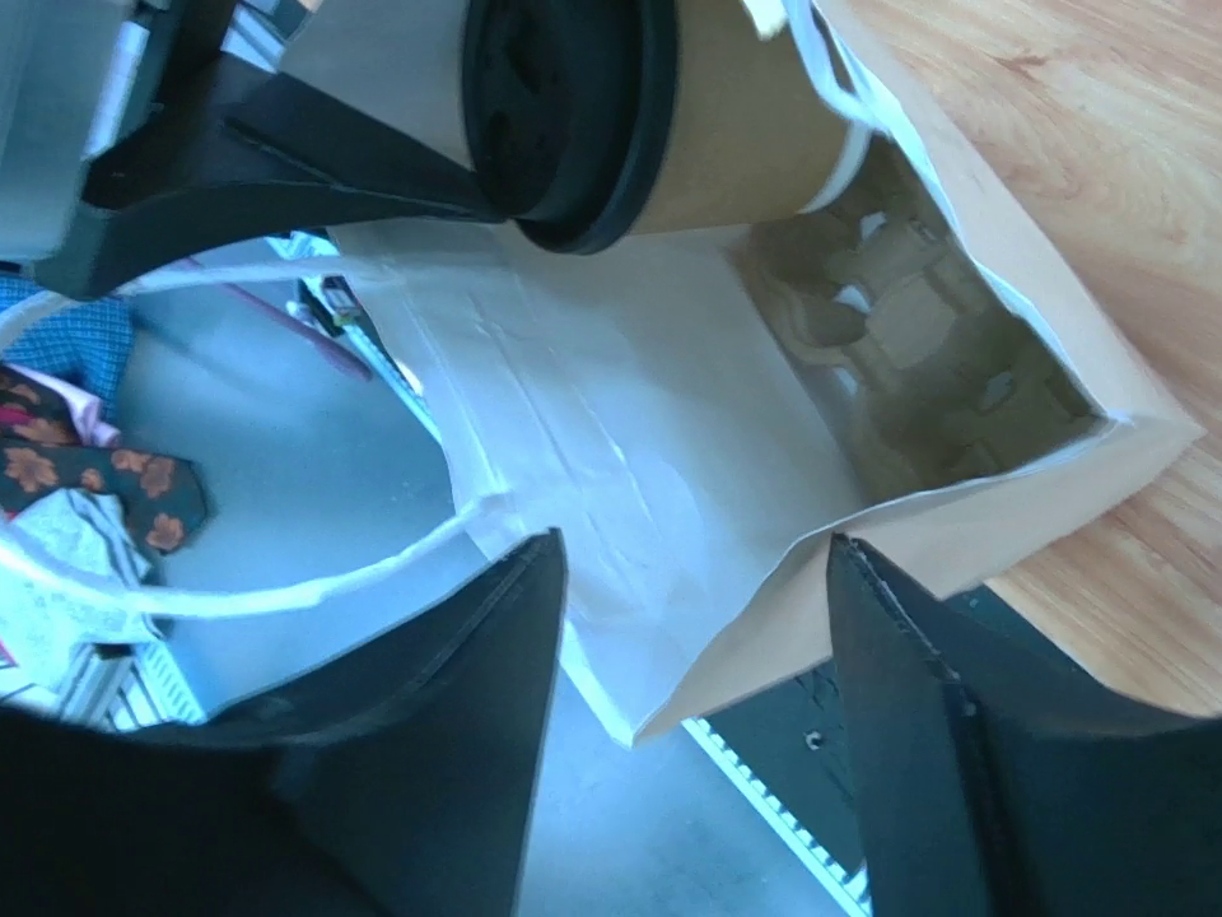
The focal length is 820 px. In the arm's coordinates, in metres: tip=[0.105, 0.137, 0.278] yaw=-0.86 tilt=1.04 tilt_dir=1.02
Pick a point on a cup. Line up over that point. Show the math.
Cup: pixel (657, 115)
Spot straight below the gripper: (968, 530)
Error right in the image ~ -0.022 m
Error up in the image ~ 0.098 m
Image right, in the arm's axes = (cos(yaw), sin(yaw)) = (cos(-0.86), sin(-0.86)) = (0.652, -0.758)
Image up, in the arm's axes = (-sin(yaw), cos(yaw)) = (0.758, 0.652)
Move = error right * image right + error up * image up = -0.022 * (0.652, -0.758) + 0.098 * (0.758, 0.652) = (0.060, 0.081) m
Target = tip + move = (0.105, 0.137) + (0.060, 0.081) = (0.165, 0.218) m
Length of the move = sqrt(0.060**2 + 0.081**2) = 0.101 m
Already lined up (within 0.02 m)? 0.101 >= 0.02, so no
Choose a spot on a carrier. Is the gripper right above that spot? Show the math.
Carrier: pixel (905, 344)
Spot straight below the gripper: (968, 530)
Error right in the image ~ -0.014 m
Error up in the image ~ 0.081 m
Image right, in the arm's axes = (cos(yaw), sin(yaw)) = (cos(-0.86), sin(-0.86)) = (0.652, -0.758)
Image up, in the arm's axes = (-sin(yaw), cos(yaw)) = (0.758, 0.652)
Move = error right * image right + error up * image up = -0.014 * (0.652, -0.758) + 0.081 * (0.758, 0.652) = (0.052, 0.063) m
Target = tip + move = (0.105, 0.137) + (0.052, 0.063) = (0.157, 0.200) m
Length of the move = sqrt(0.052**2 + 0.063**2) = 0.082 m
Lined up (within 0.02 m)? 0.082 >= 0.02, so no
